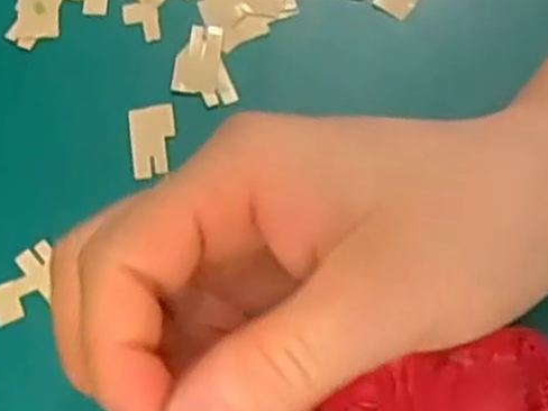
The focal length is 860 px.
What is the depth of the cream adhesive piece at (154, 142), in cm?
30.0
